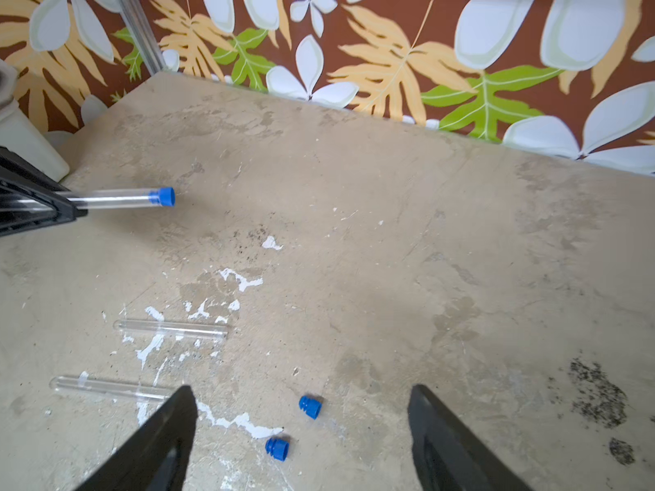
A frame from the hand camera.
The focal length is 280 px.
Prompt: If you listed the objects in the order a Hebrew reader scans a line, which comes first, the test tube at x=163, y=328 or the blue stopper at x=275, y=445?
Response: The blue stopper.

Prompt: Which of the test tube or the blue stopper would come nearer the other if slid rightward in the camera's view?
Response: The test tube.

